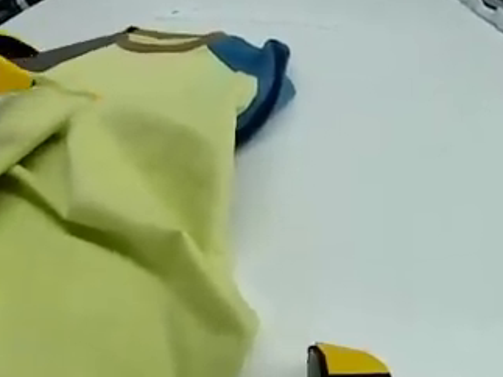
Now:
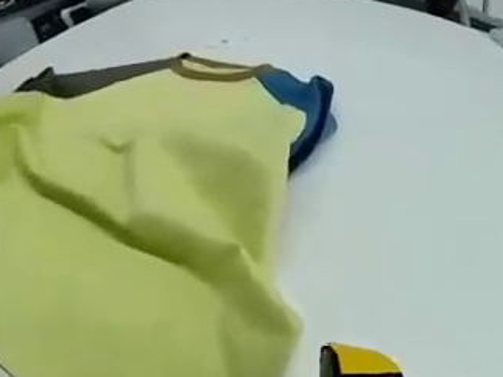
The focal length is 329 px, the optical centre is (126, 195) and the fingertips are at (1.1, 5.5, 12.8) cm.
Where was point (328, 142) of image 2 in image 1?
[284, 110]
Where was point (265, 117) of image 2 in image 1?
[214, 86]
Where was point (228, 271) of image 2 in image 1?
[173, 261]
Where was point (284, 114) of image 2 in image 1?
[234, 81]
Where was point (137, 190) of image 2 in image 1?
[79, 175]
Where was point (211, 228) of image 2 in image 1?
[153, 213]
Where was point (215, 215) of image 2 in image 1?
[158, 199]
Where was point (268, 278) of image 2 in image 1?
[215, 266]
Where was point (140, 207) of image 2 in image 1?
[82, 194]
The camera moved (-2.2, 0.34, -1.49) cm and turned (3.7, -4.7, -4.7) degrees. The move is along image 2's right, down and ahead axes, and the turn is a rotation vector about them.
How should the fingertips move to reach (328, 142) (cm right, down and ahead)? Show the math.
In image 1: (284, 110)
Lens distortion: too large to triangulate
Estimated depth: about 24.0 cm
Right of the camera: about 17.2 cm
Down from the camera: about -4.5 cm
From the fingertips = (right, down, depth) - fingertips = (17.2, -4.5, 24.0) - (1.1, 5.5, 12.8) = (16.1, -10.0, 11.2) cm
Would closing now pinch that exact spot? no
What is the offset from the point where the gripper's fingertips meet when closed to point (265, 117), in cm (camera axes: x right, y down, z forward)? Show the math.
In image 1: (214, 86)
Lens distortion: too large to triangulate
Estimated depth: about 26.9 cm
Right of the camera: about 12.4 cm
Down from the camera: about -6.9 cm
From the fingertips = (right, down, depth) - fingertips = (12.4, -6.9, 26.9) - (1.1, 5.5, 12.8) = (11.3, -12.4, 14.1) cm
Would closing now pinch that exact spot? no
